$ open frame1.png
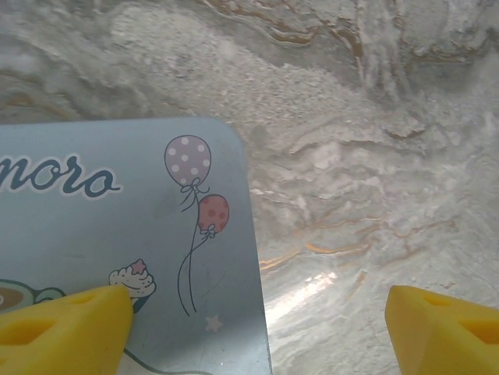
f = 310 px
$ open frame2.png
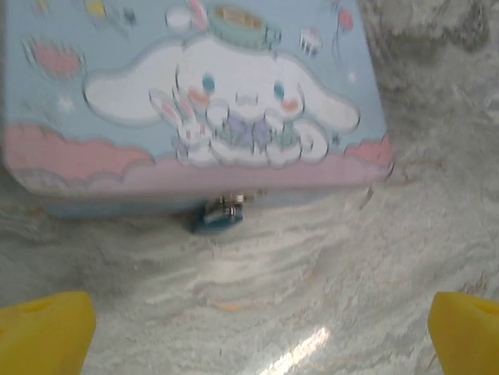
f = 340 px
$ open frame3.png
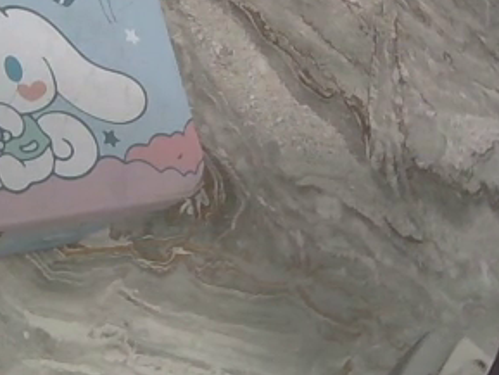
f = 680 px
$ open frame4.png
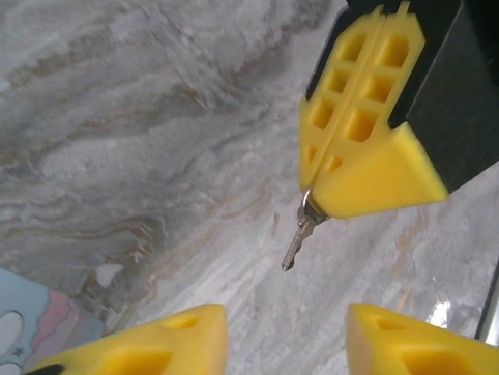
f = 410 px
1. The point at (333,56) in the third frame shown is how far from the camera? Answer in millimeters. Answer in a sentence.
Along the camera's viewing axis, the point at (333,56) in the third frame shown is 466 mm out.
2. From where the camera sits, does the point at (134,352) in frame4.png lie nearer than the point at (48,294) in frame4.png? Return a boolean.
True
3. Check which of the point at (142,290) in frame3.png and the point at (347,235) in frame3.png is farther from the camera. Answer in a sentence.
Of the point at (142,290) in frame3.png and the point at (347,235) in frame3.png, the one farther from the camera is the point at (347,235) in frame3.png.
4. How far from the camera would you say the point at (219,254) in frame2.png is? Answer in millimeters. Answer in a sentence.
Along the camera's viewing axis, the point at (219,254) in frame2.png is 205 mm out.
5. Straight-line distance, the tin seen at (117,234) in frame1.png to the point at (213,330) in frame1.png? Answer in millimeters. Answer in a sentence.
From the tin seen at (117,234) in frame1.png to the point at (213,330) in frame1.png it is 44 mm.
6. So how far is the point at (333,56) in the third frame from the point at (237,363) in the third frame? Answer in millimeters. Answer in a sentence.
The distance separating the point at (333,56) in the third frame and the point at (237,363) in the third frame is roughly 233 mm.
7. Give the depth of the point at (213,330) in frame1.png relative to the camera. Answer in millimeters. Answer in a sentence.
The point at (213,330) in frame1.png appears at a camera distance of 102 mm.
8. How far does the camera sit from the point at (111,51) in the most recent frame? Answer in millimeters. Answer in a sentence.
From where the picture was taken, the point at (111,51) in the most recent frame is about 457 mm away.
